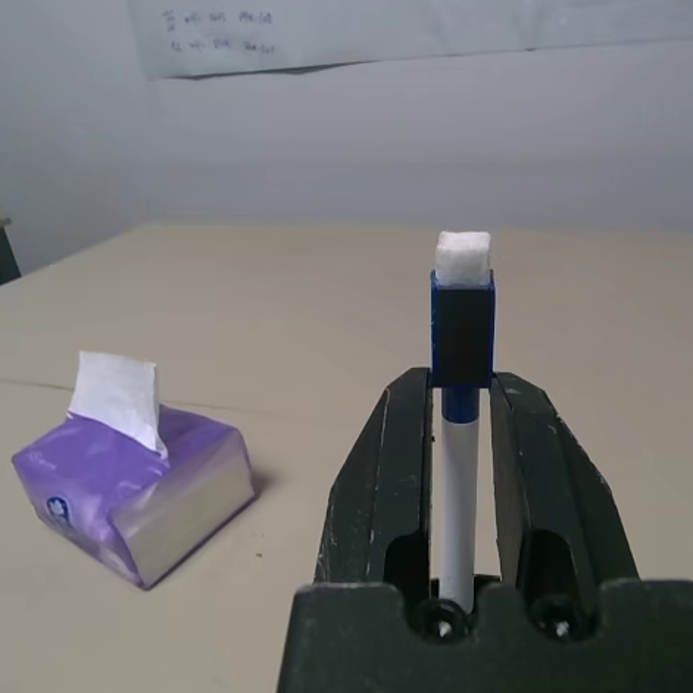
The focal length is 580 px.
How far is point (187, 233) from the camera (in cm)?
112.0
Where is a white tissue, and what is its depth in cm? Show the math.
Pixel: (116, 387)
Endpoints: (117, 432), (132, 360)
Size in the image = √((132 - 117)² + (432 - 360)²) = 74 px
True size ≈ 4.8 cm
Distance = focal length · true size / size in the image = 580 · 4.8 / 74 = 37.6 cm
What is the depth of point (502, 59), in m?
1.206
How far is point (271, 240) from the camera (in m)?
1.032
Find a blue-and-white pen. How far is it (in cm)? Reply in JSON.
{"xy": [462, 280], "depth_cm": 10.8}
